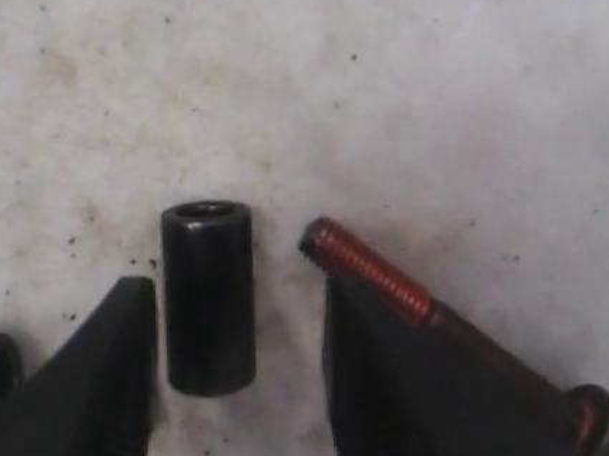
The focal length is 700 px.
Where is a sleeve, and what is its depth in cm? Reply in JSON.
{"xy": [208, 297], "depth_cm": 13.2}
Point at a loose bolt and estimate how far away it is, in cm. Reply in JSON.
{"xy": [448, 327], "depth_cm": 13.9}
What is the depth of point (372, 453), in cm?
8.9
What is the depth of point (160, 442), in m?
0.15
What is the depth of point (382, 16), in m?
0.14
